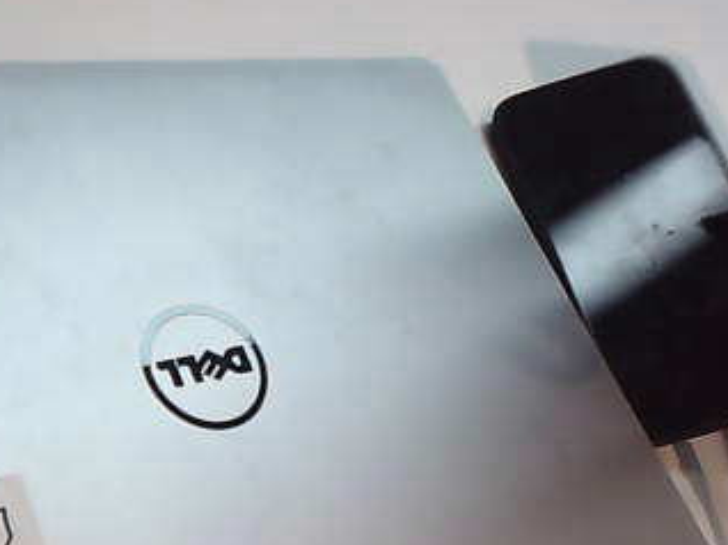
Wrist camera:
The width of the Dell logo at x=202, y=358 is 4 cm.
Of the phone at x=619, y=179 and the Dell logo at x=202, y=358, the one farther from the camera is the phone.
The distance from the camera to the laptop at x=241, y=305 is 32 cm.
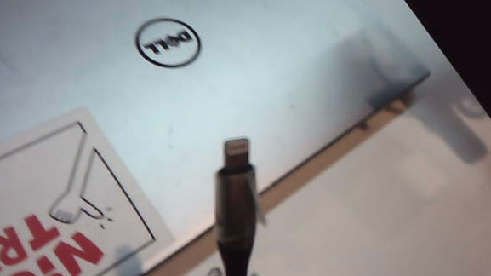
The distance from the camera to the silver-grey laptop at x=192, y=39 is 25 cm.
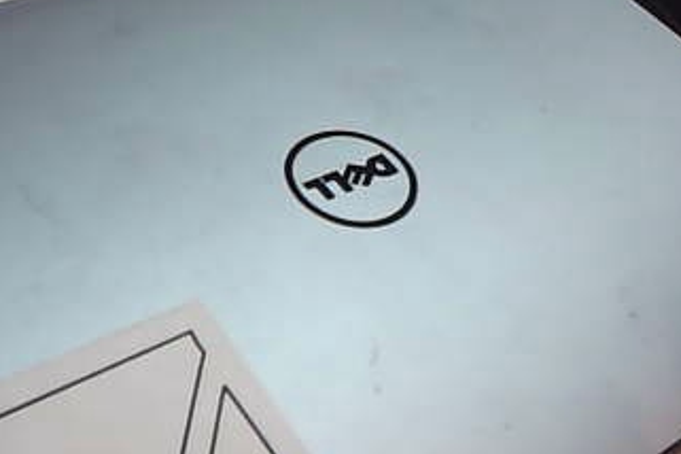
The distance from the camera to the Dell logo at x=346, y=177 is 29 cm.
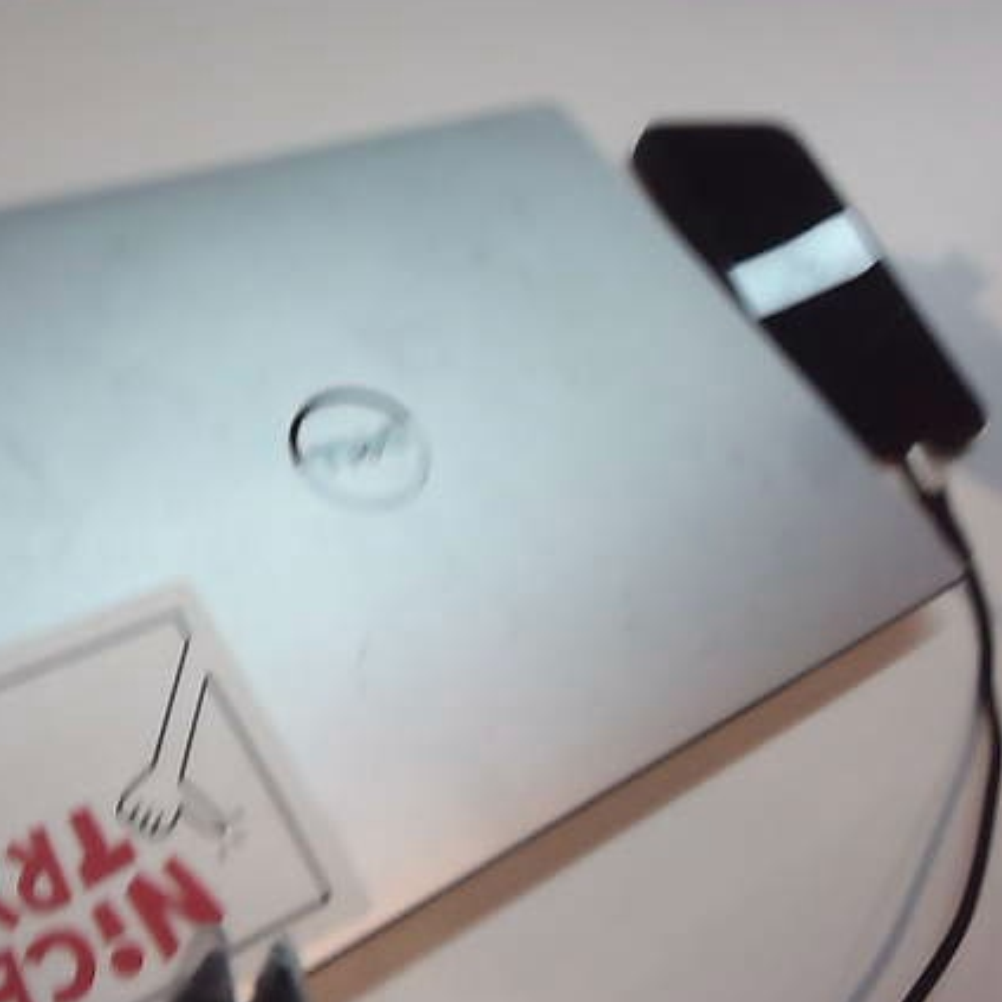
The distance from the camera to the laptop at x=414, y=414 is 31 cm.
